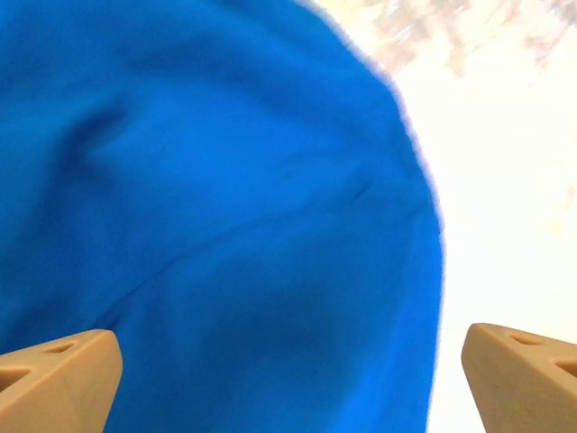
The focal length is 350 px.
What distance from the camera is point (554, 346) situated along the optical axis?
0.247ft

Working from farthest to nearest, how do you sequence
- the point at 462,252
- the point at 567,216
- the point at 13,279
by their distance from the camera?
the point at 567,216
the point at 462,252
the point at 13,279

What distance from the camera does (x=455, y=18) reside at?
236 mm

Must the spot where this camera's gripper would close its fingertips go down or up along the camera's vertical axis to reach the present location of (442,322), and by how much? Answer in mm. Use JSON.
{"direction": "down", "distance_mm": 22}

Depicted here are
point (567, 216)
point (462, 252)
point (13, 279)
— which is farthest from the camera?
point (567, 216)

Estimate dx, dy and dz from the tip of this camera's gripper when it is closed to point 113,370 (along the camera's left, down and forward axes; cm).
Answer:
(4.6, 0.7, -0.1)

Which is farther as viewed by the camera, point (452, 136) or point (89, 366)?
point (452, 136)

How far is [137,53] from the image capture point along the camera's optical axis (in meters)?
0.15

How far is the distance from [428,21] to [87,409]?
0.27 meters

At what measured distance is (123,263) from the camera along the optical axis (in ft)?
0.44

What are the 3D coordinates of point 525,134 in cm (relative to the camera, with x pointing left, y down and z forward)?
(-15.5, -5.1, 22.4)

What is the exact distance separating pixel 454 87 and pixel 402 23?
0.05 m

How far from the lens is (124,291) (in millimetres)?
132

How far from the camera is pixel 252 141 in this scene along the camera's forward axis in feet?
0.51

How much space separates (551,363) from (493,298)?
0.455ft

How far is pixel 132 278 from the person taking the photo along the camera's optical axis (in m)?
0.13

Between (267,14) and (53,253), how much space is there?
13.4 cm

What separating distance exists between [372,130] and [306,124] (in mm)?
31

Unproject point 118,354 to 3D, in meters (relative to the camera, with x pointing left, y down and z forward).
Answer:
(0.046, 0.038, 0.095)

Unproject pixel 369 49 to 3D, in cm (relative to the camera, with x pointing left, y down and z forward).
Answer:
(-5.2, -10.2, 21.5)

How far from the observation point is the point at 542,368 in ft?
0.22

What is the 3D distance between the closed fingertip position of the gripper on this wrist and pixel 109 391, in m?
0.05

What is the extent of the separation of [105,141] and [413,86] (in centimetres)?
17.6

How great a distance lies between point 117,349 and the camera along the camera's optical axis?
0.10 m

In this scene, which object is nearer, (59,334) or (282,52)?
(59,334)

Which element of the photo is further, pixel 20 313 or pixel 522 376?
pixel 20 313

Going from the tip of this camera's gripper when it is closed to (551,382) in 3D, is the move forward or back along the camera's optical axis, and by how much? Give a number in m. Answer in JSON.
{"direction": "back", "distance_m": 0.030}
